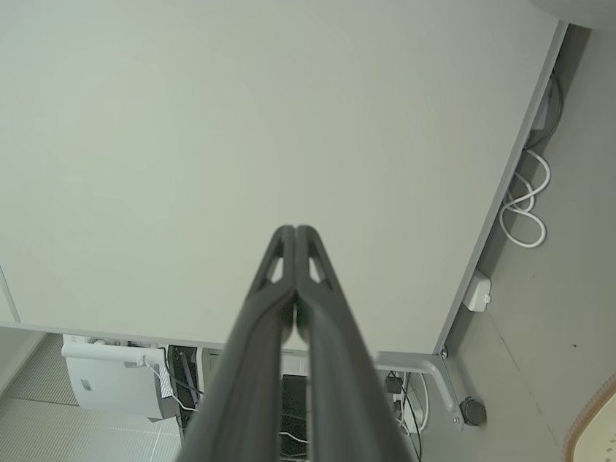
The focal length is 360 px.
Along the viewing direction, how far away is the spot at (66,327) in inches? Reply in plain English.
Seen from the camera, the spot at (66,327) lies at a depth of 36.9 inches.
Compared with the spot at (252,124), is the spot at (32,230) closer to the camera?
No.
Tell me the distance between the camera and the spot at (582,451). [inches] Reply in plain English.
The range from the camera to the spot at (582,451) is 17.0 inches.
Let me check the distance from the spot at (368,266) to the spot at (252,124). [inches] Reply in plain English.
From the spot at (368,266) to the spot at (252,124) it is 16.9 inches.
If I'm looking through this camera, how far away is the spot at (209,71) in inches? Reply in plain English.
In camera coordinates, the spot at (209,71) has a depth of 24.7 inches.
So how far is the spot at (0,202) from the spot at (582,451) in inches? Reply in plain English.
The direct distance between the spot at (0,202) and the spot at (582,451) works out to 43.8 inches.
Determine whether the spot at (0,202) is positioned at a distance of less than 50 inches from the camera.
Yes.
